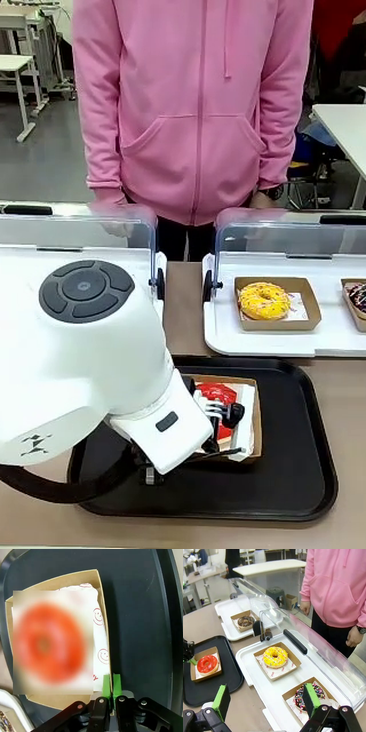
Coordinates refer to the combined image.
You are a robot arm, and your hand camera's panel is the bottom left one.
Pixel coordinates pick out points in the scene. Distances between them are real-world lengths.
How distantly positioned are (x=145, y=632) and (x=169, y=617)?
32mm

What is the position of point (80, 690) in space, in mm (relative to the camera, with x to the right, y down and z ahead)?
(-13, 57, 152)

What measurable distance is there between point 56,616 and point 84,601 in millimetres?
33

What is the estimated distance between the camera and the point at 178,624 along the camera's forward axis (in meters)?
0.115

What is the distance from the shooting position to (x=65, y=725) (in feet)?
0.261

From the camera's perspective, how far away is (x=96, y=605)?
0.441 feet

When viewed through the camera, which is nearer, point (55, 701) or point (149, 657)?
point (149, 657)

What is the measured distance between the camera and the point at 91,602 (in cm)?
13.5

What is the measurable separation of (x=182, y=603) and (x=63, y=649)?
0.128 m

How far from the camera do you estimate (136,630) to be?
141 millimetres

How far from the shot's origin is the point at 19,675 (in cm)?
15.8

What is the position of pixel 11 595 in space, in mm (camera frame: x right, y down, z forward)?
(-135, -74, 196)

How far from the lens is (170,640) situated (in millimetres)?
129

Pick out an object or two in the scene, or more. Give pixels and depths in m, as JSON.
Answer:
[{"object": "donut", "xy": [50, 642], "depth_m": 0.145}]

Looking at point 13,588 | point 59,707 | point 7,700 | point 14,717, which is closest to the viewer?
point 59,707

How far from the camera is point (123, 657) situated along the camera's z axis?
15.2 cm

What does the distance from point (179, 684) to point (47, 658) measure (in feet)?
0.494

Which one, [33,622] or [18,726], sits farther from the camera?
[18,726]
